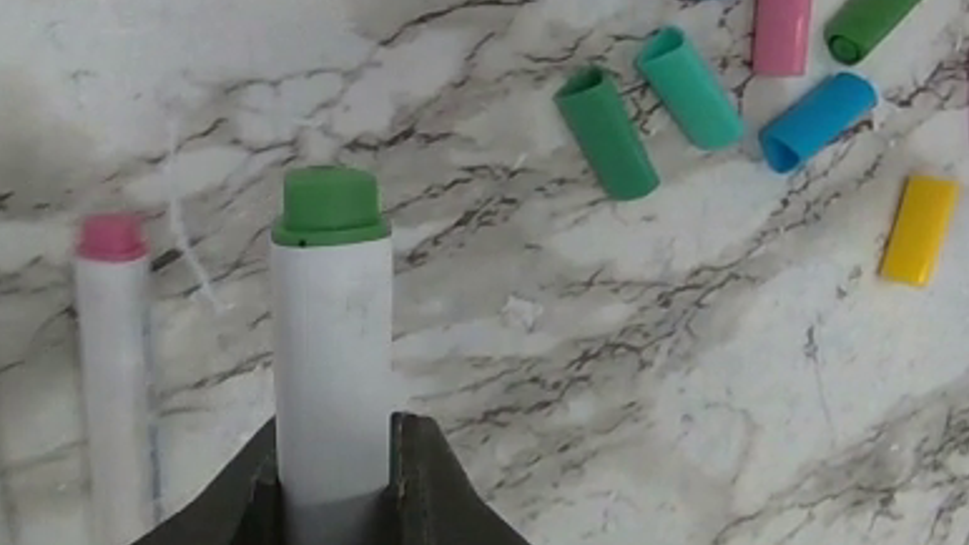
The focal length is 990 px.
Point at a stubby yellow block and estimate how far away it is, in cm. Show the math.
Location: (930, 199)
Opposite edges: (903, 281), (936, 178)
Apparent span = sqrt((936 - 903)**2 + (281 - 178)**2) = 108 px
Physical span ~ 3.0 cm
Distance from the camera = focal length * physical span / apparent span = 990 * 3.0 / 108 = 27.5 cm
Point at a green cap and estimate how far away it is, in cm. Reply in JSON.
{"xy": [327, 202], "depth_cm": 10.0}
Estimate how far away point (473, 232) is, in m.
0.22
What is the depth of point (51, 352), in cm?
18.6
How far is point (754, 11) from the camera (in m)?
0.24
